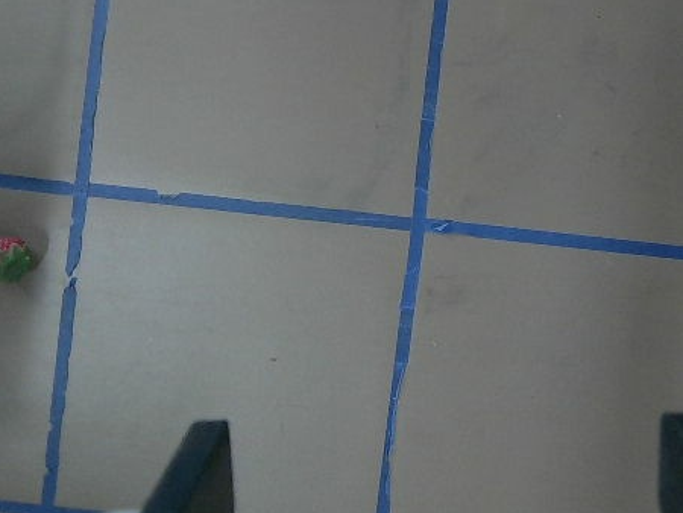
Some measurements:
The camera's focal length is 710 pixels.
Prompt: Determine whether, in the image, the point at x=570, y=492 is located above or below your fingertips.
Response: Below.

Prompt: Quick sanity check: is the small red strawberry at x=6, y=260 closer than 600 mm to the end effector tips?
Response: Yes.

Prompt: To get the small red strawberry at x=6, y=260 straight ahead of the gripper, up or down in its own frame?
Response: Down.

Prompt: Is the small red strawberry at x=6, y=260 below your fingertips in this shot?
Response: No.

